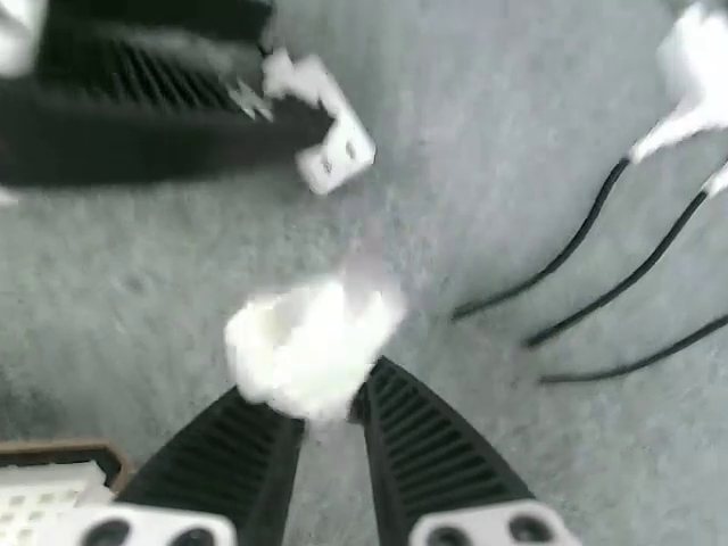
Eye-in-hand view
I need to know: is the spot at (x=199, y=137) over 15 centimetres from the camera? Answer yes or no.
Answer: no
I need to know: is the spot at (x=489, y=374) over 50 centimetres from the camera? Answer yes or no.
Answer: no
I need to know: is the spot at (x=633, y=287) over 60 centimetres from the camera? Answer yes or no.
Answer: no
